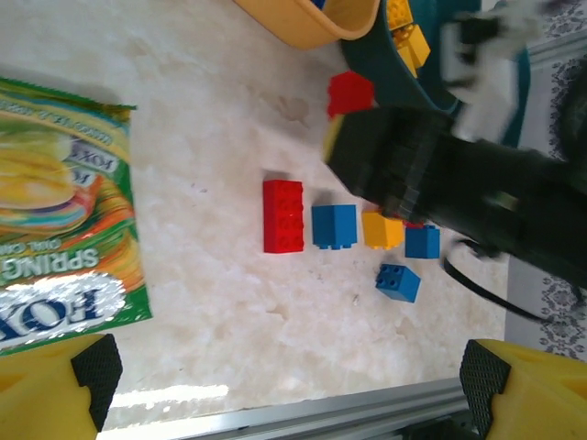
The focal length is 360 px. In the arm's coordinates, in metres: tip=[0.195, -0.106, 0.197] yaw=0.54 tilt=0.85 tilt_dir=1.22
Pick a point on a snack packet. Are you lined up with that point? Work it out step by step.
Snack packet: at (56, 302)
Going straight down, the gripper lands at: (109, 286)
Offset right in the image ≈ -0.028 m
Offset up in the image ≈ -0.008 m
Image right, in the arm's axes = (cos(yaw), sin(yaw)) = (cos(0.54), sin(0.54)) = (0.858, 0.514)
Image up, in the arm's axes = (-sin(yaw), cos(yaw)) = (-0.514, 0.858)
Move = offset right × image right + offset up × image up = -0.028 × (0.858, 0.514) + (-0.008) × (-0.514, 0.858) = (-0.020, -0.021) m
Target = tip + move = (0.195, -0.106) + (-0.020, -0.021) = (0.175, -0.127) m
Distance to move = √((-0.020)² + (-0.021)²) = 0.029 m
Lined up (within 0.02 m)? 0.029 ≥ 0.02, so no
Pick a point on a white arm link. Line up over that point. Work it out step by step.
White arm link: at (477, 65)
Going straight down, the gripper lands at: (109, 286)
Offset right in the image ≈ 0.146 m
Offset up in the image ≈ 0.127 m
Image right, in the arm's axes = (cos(yaw), sin(yaw)) = (cos(0.54), sin(0.54)) = (0.858, 0.514)
Image up, in the arm's axes = (-sin(yaw), cos(yaw)) = (-0.514, 0.858)
Move = offset right × image right + offset up × image up = 0.146 × (0.858, 0.514) + 0.127 × (-0.514, 0.858) = (0.060, 0.184) m
Target = tip + move = (0.195, -0.106) + (0.060, 0.184) = (0.255, 0.078) m
Distance to move = √(0.060² + 0.184²) = 0.194 m
Lined up to begin with (within 0.02 m)? 0.194 ≥ 0.02, so no
